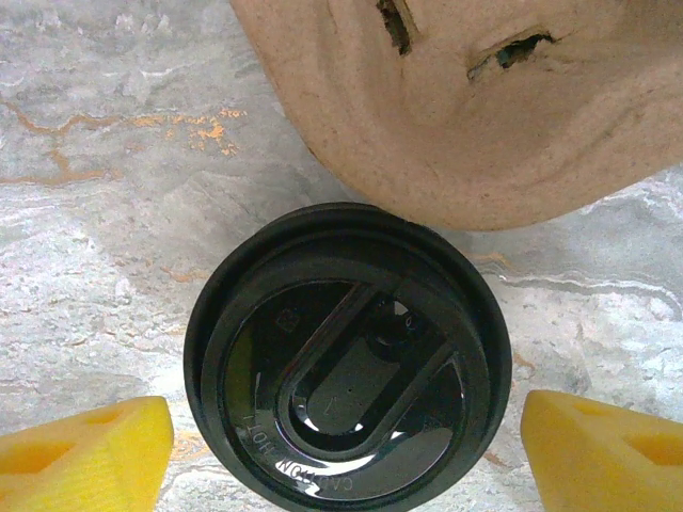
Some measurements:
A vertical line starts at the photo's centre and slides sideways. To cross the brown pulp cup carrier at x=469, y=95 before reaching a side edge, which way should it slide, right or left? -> right
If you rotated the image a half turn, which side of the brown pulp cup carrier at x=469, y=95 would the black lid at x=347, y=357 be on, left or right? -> right
